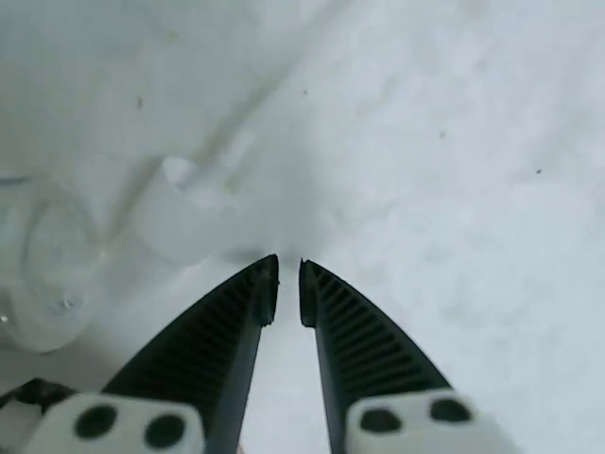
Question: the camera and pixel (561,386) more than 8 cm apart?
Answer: Yes

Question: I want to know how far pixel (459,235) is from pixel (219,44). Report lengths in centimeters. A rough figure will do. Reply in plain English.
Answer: Pixel (459,235) and pixel (219,44) sit about 9 cm from each other.

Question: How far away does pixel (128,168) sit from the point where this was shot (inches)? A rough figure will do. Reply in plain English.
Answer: The camera is separated from pixel (128,168) by 5 in.

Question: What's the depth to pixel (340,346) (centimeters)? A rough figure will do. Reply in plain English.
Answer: The estimated depth of pixel (340,346) from the camera is 10 cm.

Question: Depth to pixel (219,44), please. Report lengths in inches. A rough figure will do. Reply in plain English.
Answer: In this image, the depth of pixel (219,44) is roughly 4 in.

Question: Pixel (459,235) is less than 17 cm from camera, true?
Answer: Yes

